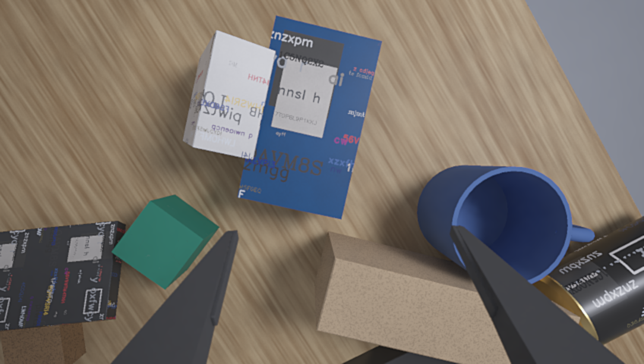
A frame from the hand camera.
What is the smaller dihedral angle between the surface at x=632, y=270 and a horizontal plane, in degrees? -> 39
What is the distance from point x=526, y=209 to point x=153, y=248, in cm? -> 29.0
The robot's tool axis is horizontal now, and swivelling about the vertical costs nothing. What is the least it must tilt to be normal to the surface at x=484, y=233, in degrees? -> 90
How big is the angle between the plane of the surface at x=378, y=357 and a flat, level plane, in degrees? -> 90
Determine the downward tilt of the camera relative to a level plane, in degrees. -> 86
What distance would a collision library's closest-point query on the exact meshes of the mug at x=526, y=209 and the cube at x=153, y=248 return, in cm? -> 17.4
